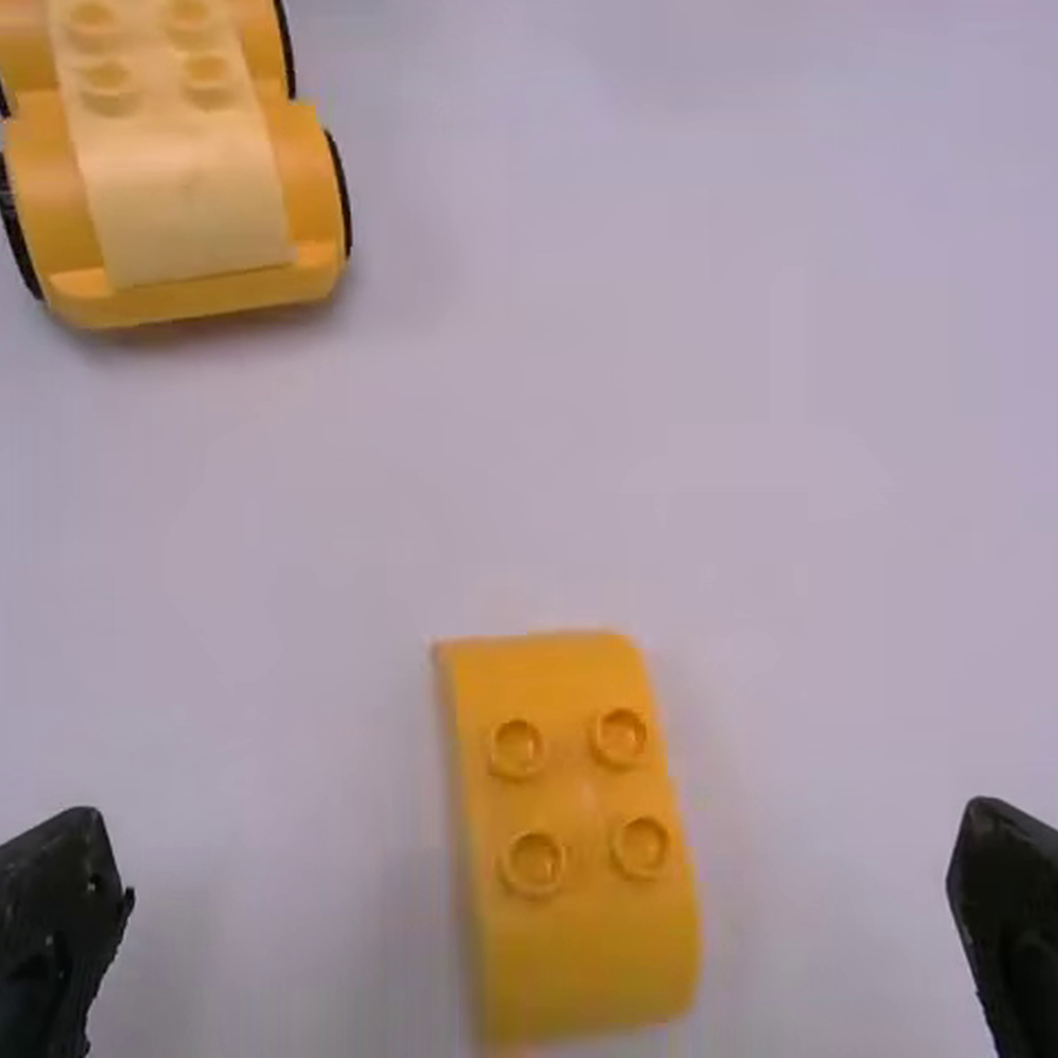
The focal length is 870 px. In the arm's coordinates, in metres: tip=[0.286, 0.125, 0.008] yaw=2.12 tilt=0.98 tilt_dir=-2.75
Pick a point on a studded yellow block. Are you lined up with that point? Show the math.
Studded yellow block: at (578, 880)
Going straight down, the gripper lands at: (494, 887)
Offset right in the image ≈ 0.011 m
Offset up in the image ≈ 0.001 m
Image right, in the arm's axes = (cos(yaw), sin(yaw)) = (cos(2.12), sin(2.12)) = (-0.522, 0.853)
Image up, in the arm's axes = (-sin(yaw), cos(yaw)) = (-0.853, -0.522)
Move = offset right × image right + offset up × image up = 0.011 × (-0.522, 0.853) + 0.001 × (-0.853, -0.522) = (-0.007, 0.009) m
Goal = tip + move = (0.286, 0.125) + (-0.007, 0.009) = (0.279, 0.134) m
Length of the move = √((-0.007)² + 0.009²) = 0.011 m
Lined up (within 0.02 m)? 0.011 < 0.02, so yes
